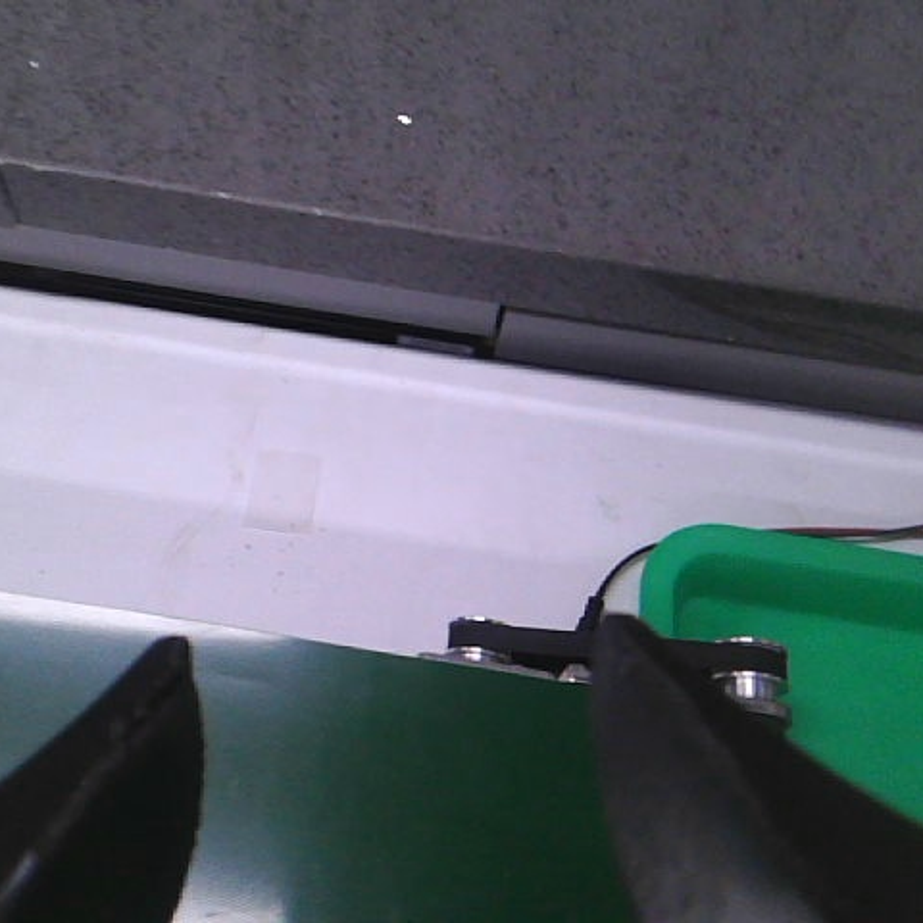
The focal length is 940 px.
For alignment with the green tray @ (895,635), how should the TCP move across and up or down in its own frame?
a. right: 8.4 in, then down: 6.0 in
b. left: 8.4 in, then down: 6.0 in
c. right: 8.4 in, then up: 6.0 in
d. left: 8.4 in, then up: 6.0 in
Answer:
a.
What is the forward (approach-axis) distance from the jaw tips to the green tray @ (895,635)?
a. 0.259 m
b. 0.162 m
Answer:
a.
